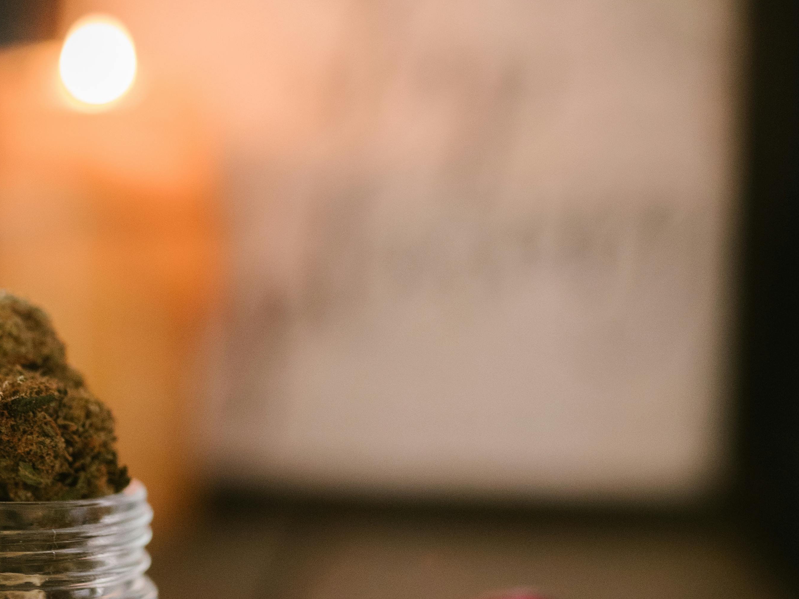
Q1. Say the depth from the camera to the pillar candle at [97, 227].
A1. 61.3 centimetres

